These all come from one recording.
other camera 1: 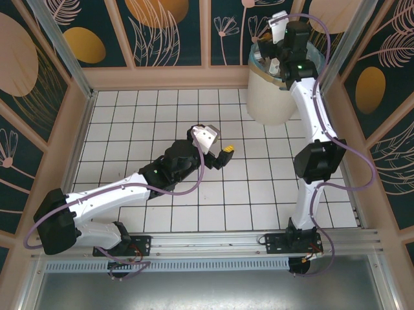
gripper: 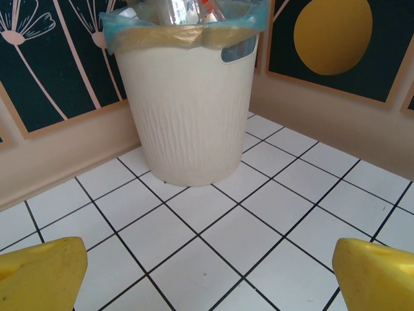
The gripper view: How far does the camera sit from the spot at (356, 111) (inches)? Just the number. 23.6
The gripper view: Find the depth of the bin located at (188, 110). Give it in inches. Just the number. 15.6
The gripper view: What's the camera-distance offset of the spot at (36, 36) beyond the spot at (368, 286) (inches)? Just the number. 14.4
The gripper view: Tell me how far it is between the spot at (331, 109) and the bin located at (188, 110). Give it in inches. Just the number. 16.7
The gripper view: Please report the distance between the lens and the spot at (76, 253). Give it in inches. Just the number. 3.5
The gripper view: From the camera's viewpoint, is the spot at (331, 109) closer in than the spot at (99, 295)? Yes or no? No
